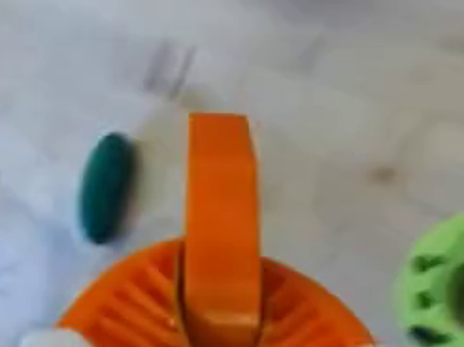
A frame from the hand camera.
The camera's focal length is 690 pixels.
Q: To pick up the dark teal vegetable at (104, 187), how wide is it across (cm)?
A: 4.0 cm
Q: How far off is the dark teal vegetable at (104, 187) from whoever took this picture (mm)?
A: 542 mm
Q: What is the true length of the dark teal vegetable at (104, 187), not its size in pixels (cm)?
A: 8.9 cm
